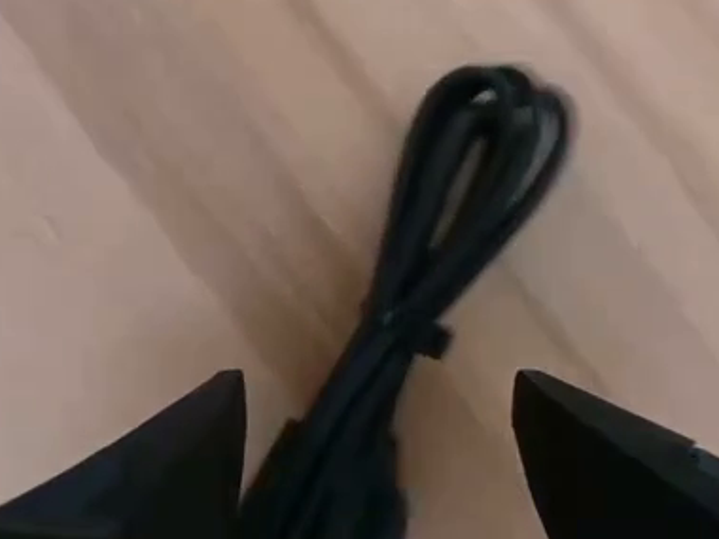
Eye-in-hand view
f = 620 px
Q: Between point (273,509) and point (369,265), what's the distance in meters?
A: 0.054 meters
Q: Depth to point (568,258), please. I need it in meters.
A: 0.135 meters
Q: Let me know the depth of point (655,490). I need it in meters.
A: 0.070 meters
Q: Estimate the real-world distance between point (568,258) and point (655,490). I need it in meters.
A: 0.072 meters
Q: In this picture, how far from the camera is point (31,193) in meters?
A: 0.132 meters
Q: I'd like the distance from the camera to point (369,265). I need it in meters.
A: 0.133 meters
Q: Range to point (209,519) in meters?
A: 0.080 meters
